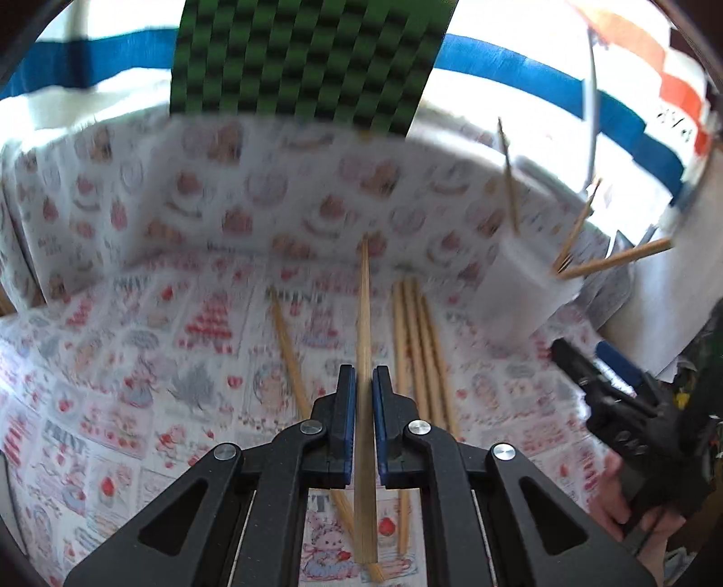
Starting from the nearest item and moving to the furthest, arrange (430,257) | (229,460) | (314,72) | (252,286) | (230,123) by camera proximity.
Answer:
1. (229,460)
2. (314,72)
3. (230,123)
4. (252,286)
5. (430,257)

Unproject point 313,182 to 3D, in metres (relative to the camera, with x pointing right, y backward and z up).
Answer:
(-0.038, -0.212, 0.099)

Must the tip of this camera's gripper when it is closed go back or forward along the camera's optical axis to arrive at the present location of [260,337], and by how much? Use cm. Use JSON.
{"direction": "forward", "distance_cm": 7.1}

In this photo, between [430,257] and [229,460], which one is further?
[430,257]

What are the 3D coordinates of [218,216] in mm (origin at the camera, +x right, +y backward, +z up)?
(-127, -219, 76)

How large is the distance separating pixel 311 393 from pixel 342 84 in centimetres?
20.9

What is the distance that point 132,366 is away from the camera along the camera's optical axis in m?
0.148

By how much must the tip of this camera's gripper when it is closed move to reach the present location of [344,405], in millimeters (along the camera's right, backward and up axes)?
(-5, 39, -1)

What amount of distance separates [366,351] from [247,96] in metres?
0.178

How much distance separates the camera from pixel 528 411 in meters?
0.213

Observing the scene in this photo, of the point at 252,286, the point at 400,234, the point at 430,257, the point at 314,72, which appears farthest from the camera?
the point at 430,257

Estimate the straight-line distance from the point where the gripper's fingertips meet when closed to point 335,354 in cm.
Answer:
8.1

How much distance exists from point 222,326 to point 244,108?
0.529ft

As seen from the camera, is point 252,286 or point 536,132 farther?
point 536,132

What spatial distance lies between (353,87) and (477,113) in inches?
8.95

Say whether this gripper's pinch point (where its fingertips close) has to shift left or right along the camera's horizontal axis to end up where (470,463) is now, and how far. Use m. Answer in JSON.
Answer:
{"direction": "right", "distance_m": 0.032}

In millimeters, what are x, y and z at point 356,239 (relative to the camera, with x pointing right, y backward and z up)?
(-3, -266, 61)

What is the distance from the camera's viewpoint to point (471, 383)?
22.2cm

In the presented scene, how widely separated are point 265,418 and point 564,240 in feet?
1.296

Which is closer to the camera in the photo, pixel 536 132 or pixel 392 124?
pixel 392 124

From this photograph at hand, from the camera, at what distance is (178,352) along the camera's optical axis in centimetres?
17.0

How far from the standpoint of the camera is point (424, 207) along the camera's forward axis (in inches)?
9.68

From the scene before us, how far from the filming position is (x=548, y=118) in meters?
0.253

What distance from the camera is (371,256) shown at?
0.285m

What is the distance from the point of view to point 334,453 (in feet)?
0.235

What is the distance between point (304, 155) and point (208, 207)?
97mm

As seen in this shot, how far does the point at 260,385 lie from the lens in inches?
6.87
